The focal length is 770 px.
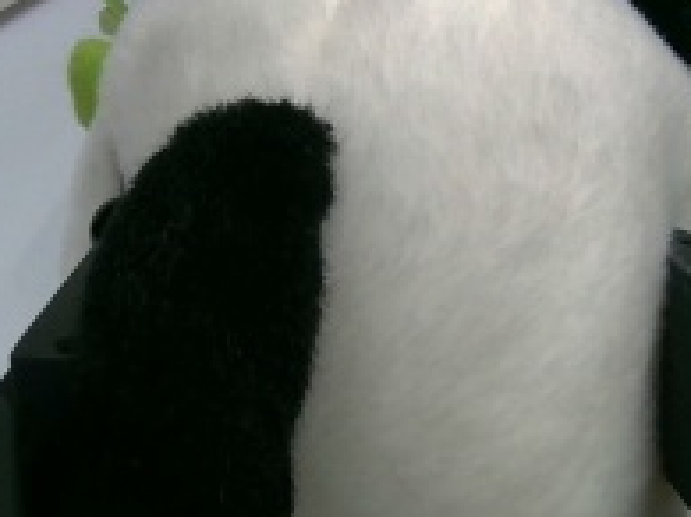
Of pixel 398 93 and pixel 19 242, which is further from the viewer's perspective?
pixel 19 242

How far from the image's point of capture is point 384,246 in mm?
76

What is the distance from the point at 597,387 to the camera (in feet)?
0.270

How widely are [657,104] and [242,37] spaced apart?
4.6 centimetres

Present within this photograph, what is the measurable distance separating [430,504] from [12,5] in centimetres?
31.6

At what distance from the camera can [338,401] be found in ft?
0.257

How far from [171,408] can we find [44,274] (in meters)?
0.188

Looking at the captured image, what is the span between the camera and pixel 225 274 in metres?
0.073

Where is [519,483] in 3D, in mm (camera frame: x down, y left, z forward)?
(23, -18, 80)

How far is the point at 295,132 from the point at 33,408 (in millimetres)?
37

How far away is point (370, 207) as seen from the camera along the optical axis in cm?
7.6

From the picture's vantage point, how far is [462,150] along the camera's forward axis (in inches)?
3.02

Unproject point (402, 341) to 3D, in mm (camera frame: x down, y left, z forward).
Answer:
(8, -6, 77)

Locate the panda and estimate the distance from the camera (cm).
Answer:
(465, 150), 7.7 cm

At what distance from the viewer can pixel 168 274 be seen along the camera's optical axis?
2.86 inches

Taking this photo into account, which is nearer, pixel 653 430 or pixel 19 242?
pixel 653 430

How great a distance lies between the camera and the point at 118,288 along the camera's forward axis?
7.4 cm
